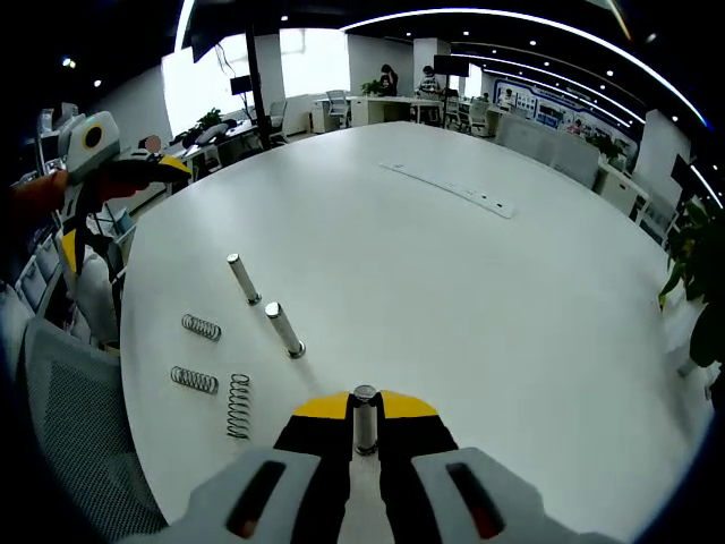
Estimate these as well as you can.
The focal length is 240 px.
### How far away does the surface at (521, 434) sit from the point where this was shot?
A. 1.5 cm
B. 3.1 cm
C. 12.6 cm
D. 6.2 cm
C

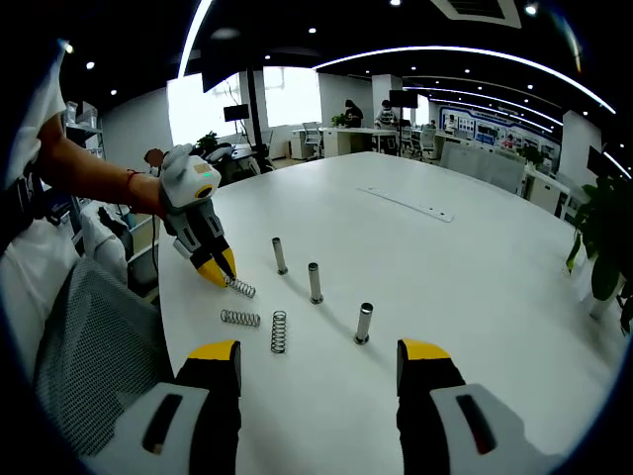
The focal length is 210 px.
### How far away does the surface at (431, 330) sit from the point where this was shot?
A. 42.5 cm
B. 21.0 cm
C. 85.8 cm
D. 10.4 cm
B

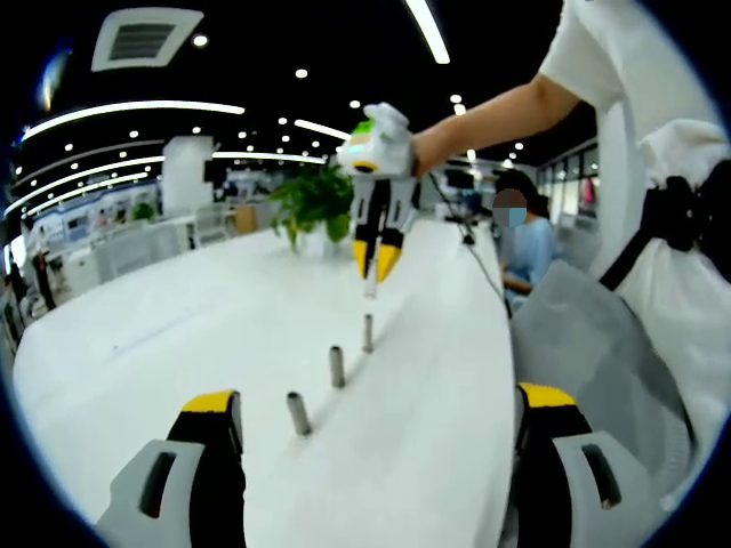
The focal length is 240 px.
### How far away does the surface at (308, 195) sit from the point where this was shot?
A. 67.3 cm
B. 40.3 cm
A

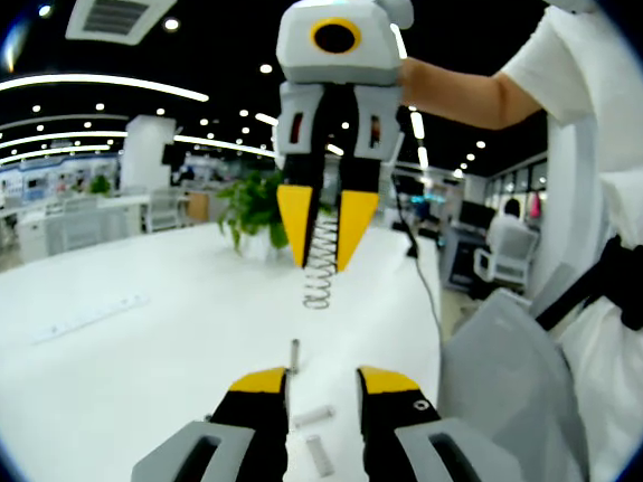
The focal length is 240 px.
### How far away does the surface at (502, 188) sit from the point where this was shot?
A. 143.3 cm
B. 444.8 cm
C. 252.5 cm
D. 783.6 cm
B

